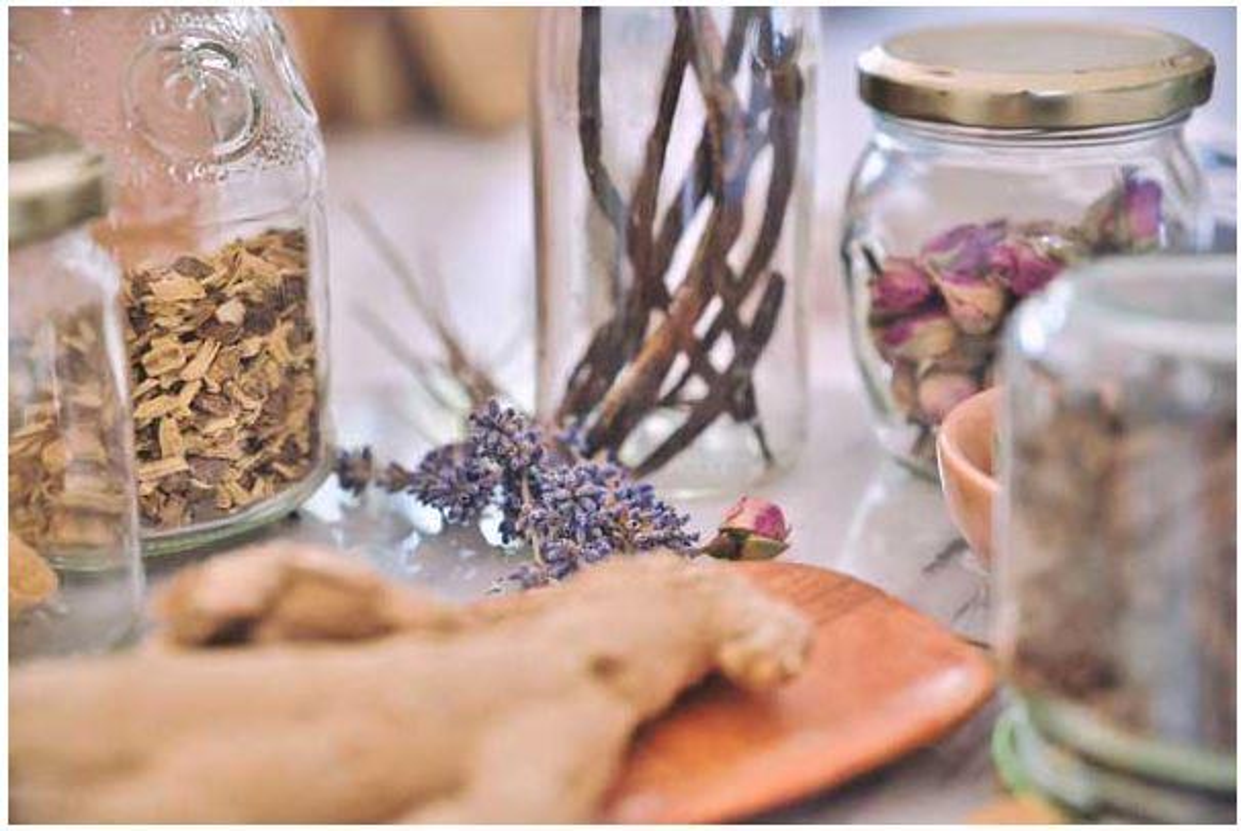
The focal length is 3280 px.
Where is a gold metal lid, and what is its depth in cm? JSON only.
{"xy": [1035, 76], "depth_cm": 58.7}
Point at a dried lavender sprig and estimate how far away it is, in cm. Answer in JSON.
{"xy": [539, 494], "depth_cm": 57.9}
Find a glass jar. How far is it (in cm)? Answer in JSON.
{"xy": [203, 250], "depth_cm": 57.7}
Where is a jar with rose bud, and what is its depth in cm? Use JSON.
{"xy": [1006, 195], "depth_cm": 61.5}
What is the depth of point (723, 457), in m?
0.634
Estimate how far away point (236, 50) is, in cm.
58.5
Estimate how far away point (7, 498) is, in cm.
52.5
